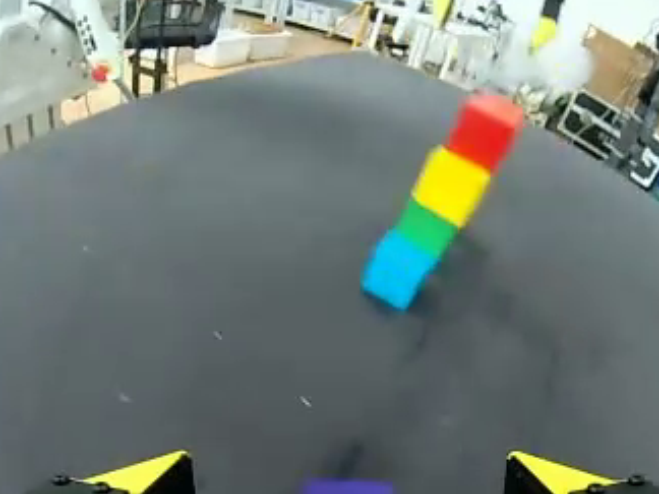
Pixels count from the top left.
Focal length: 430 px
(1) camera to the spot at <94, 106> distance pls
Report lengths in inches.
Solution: 82.3in, roughly.
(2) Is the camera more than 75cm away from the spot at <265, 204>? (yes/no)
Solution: no
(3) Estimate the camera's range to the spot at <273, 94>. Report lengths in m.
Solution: Its depth is about 0.490m.
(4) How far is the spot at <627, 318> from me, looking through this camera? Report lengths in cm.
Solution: Roughly 30.3cm from the viewpoint.
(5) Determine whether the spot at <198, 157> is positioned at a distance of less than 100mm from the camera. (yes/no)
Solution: no
